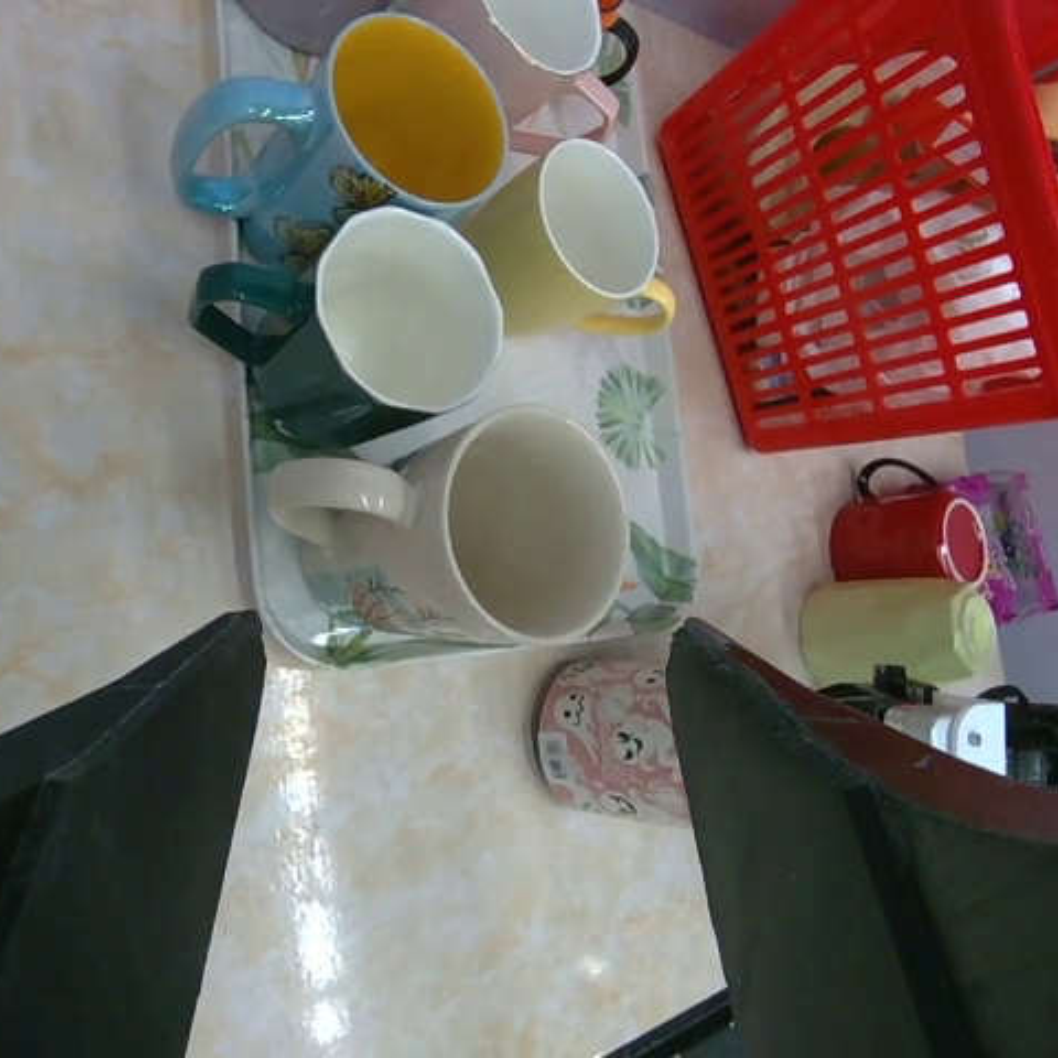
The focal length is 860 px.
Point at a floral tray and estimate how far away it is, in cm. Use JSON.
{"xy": [611, 384], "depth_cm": 56.2}
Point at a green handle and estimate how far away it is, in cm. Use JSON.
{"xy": [234, 281], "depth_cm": 31.4}
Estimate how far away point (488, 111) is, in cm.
37.2
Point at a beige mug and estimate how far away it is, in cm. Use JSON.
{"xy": [494, 538], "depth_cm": 40.6}
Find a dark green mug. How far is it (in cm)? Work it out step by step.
Pixel: (391, 340)
Edges: (250, 367), (489, 283)
Span in the image = √((489 - 250)² + (367 - 283)²) = 253 px
True span ≈ 11.0 cm
Depth = focal length × true span / span in the image = 860 × 11.0 / 253 = 37.4 cm
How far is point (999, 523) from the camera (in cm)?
72.4
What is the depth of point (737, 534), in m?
0.626
